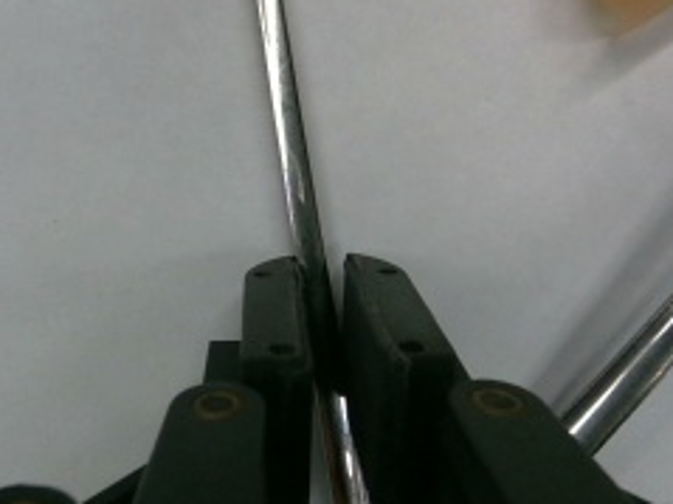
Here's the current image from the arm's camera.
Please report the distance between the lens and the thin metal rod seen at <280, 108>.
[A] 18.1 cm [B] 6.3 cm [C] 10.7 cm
C
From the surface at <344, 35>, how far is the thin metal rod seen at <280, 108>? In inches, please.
0.7 in.
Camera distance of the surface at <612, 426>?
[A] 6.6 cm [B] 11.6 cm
B
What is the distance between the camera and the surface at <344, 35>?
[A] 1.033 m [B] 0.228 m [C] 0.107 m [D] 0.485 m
C
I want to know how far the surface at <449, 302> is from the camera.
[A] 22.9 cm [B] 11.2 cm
B
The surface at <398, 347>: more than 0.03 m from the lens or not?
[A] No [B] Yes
B
